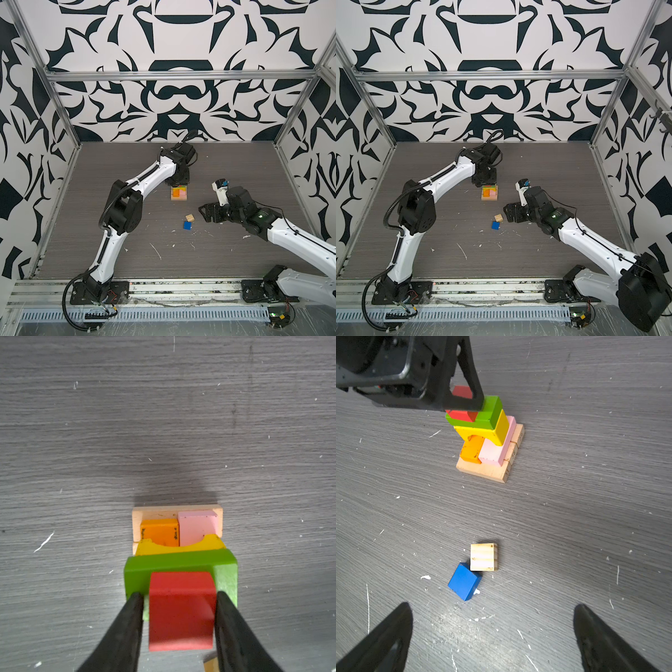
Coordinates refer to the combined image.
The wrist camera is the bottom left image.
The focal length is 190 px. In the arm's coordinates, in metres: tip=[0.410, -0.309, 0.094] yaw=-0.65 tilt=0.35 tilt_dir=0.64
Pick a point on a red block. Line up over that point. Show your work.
Red block: pixel (181, 609)
Where the gripper would land: (174, 605)
Error right in the picture ≈ 0.002 m
Error up in the picture ≈ 0.007 m (measured parallel to the ground, though from here the point appears below the landing spot)
Picture right, in the arm's axes = (cos(yaw), sin(yaw)) = (cos(-0.65), sin(-0.65)) = (0.796, -0.605)
Picture up, in the arm's axes = (-sin(yaw), cos(yaw)) = (0.605, 0.796)
Move = error right * picture right + error up * picture up = 0.002 * (0.796, -0.605) + 0.007 * (0.605, 0.796) = (0.006, 0.004) m
Goal = tip + move = (0.410, -0.309) + (0.006, 0.004) = (0.416, -0.305) m
Length of the move = sqrt(0.006^2 + 0.004^2) = 0.007 m
Lined up already (within 0.02 m)? 0.007 < 0.02, so yes
